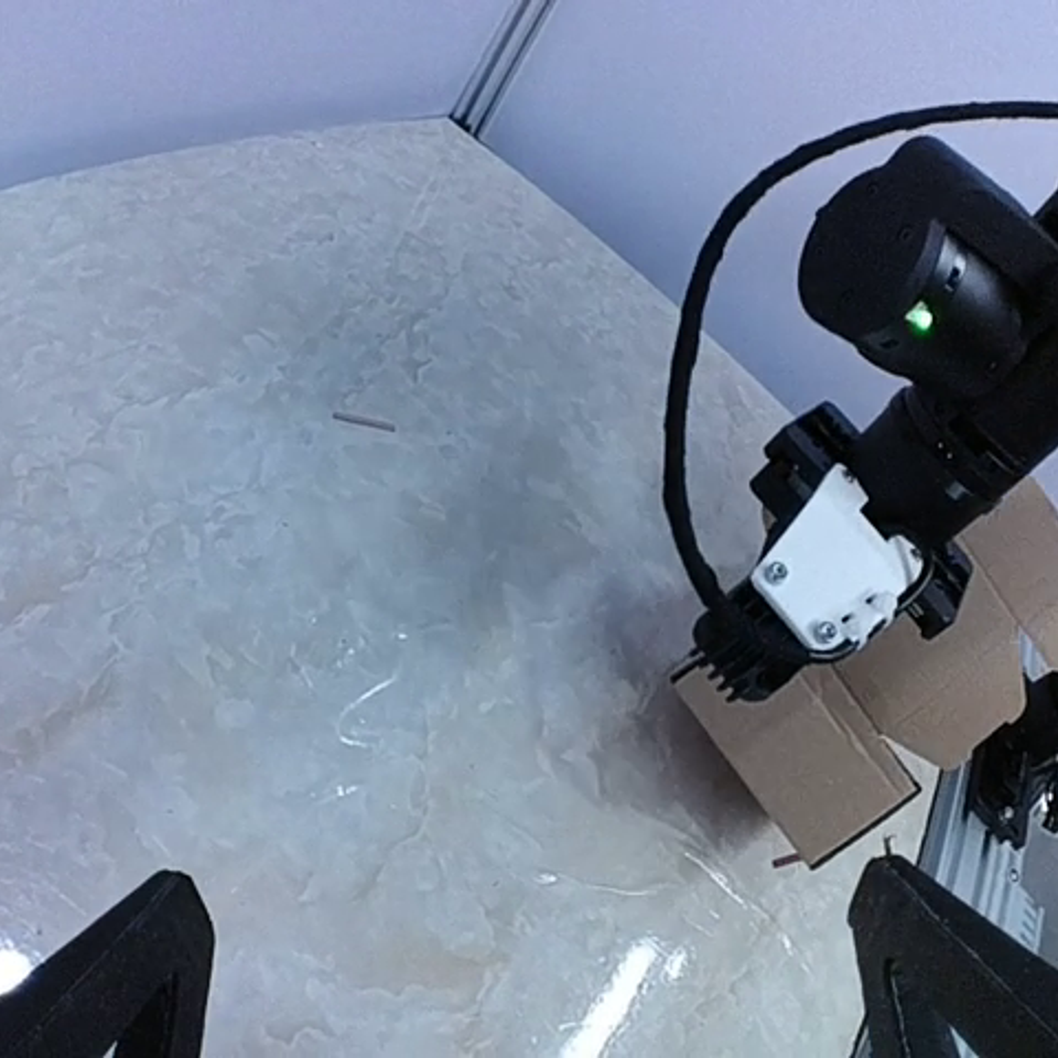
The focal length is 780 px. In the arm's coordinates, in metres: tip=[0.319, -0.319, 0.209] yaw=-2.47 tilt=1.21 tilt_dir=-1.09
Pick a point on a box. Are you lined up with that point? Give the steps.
Box: at (812, 750)
Spot straight below the gripper: (276, 1009)
Offset right in the picture ≈ 0.194 m
Offset up in the picture ≈ 0.104 m
Picture right, in the arm's axes = (cos(yaw), sin(yaw)) = (cos(-2.47), sin(-2.47)) = (-0.783, -0.622)
Picture up, in the arm's axes = (-sin(yaw), cos(yaw)) = (0.622, -0.783)
Move = offset right × picture right + offset up × picture up = 0.194 × (-0.783, -0.622) + 0.104 × (0.622, -0.783) = (-0.087, -0.202) m
Target = tip + move = (0.319, -0.319) + (-0.087, -0.202) = (0.232, -0.521) m
Length of the move = √((-0.087)² + (-0.202)²) = 0.220 m
Lined up (within 0.02 m)? 0.220 ≥ 0.02, so no
